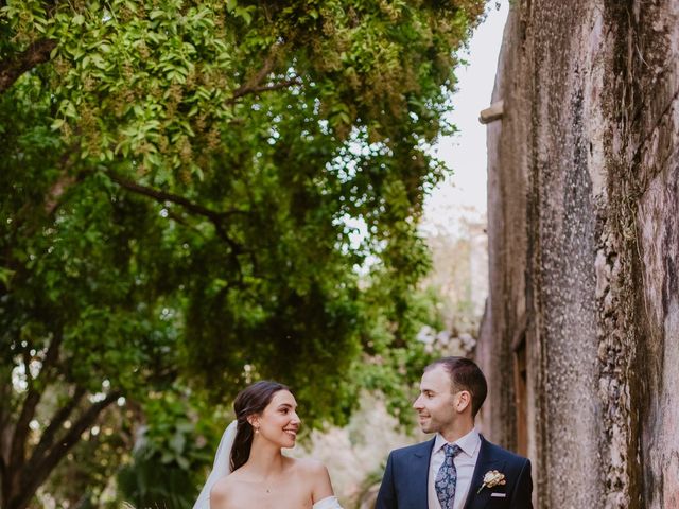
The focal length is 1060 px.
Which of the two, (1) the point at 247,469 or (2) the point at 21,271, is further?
(2) the point at 21,271

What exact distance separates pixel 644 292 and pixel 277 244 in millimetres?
10069

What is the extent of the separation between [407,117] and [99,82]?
494cm

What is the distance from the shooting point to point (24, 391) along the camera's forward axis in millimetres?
20453

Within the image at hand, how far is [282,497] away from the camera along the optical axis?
222 inches

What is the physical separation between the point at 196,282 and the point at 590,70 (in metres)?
10.3

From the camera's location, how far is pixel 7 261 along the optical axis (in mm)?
12594

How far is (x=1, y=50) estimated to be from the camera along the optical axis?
29.0 ft

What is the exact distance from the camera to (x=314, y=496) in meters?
5.69

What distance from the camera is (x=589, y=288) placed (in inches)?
238

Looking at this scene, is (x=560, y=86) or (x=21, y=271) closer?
(x=560, y=86)

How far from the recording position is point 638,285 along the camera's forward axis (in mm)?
5191

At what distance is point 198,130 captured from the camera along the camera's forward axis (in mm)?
8906

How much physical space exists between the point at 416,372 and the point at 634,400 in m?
15.6

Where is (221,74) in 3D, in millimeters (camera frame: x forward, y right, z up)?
(8711, -973, 1479)

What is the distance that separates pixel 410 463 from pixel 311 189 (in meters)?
8.86

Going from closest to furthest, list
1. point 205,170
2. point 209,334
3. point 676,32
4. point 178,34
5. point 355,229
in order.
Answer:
point 676,32 < point 178,34 < point 205,170 < point 355,229 < point 209,334

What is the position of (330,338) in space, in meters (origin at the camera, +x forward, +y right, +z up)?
(15.54, -0.13, -1.24)

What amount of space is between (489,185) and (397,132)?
7.29 feet

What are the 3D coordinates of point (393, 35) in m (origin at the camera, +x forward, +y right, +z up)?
(10.63, 0.54, 2.20)

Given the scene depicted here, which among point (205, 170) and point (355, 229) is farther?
point (355, 229)

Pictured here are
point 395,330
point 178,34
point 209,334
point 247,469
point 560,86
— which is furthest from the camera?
point 395,330

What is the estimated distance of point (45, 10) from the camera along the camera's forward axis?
326 inches
